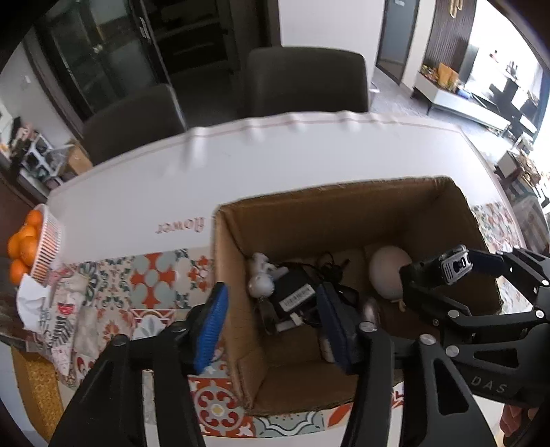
Prompt: Which is more close to camera, pixel [292, 411] or pixel [413, 269]?
Response: Pixel [292, 411].

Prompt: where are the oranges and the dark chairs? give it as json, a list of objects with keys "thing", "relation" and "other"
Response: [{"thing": "oranges", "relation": "in", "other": "basket"}, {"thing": "dark chairs", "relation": "next to", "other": "white table"}]

Prompt: What distance separates pixel [348, 241] from the camera, in inches?
Response: ~9.8 inches.

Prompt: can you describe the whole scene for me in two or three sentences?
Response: an open brown box holding a jumble of white and black items sits on a white table, partly over a colourful patterned covering. black robot gripper parts reach in from the bottom and the right, and the right one is holding a small dark item over the box. dark chairs stand behind the table, and there's a basket of oranges off to the left.

Prompt: Which is farther away in this picture, pixel [238, 189] or the patterned cloth located at [162, 285]?
Response: Pixel [238, 189].

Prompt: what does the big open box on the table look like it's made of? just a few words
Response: brown cardboard

